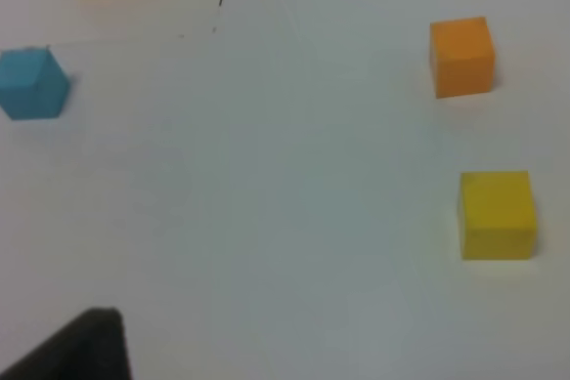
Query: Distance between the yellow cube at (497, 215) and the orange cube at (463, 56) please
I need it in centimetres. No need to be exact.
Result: 13cm
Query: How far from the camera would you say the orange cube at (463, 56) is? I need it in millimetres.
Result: 419mm
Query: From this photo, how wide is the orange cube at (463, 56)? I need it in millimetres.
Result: 41mm
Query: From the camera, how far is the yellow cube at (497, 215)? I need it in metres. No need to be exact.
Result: 0.34m
